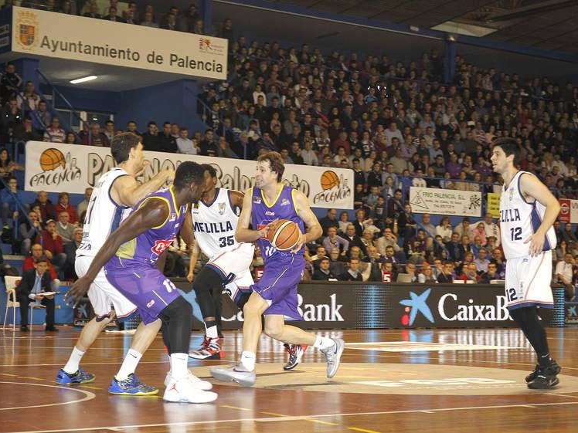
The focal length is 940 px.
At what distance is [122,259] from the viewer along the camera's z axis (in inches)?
297

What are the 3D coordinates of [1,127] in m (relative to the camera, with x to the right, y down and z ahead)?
(-6.66, -2.06, 21.75)

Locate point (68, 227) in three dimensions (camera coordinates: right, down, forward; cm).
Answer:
(-463, 23, 1969)

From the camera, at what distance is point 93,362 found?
1075 cm

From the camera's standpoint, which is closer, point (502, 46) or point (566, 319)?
point (566, 319)

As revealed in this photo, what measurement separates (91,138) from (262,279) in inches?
575

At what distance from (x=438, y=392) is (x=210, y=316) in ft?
11.8

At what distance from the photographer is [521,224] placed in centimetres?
880

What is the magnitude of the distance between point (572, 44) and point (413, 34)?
24.5ft

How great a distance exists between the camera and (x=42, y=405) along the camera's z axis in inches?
271

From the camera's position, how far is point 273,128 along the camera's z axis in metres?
26.1

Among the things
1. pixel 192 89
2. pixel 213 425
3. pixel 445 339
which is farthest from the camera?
pixel 192 89

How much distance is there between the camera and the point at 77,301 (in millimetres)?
6981

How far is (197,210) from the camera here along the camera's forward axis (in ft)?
38.2

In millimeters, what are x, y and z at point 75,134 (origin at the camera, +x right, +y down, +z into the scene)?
(-5177, -1985, 22760)

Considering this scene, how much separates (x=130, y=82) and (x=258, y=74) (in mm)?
3832

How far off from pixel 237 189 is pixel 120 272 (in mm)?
15243

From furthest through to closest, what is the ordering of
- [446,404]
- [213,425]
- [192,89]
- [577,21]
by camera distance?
[577,21]
[192,89]
[446,404]
[213,425]

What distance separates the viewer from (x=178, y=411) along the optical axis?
22.1 feet

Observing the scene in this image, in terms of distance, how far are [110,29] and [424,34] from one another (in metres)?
14.0

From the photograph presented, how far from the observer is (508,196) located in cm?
897

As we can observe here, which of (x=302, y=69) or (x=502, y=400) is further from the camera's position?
(x=302, y=69)
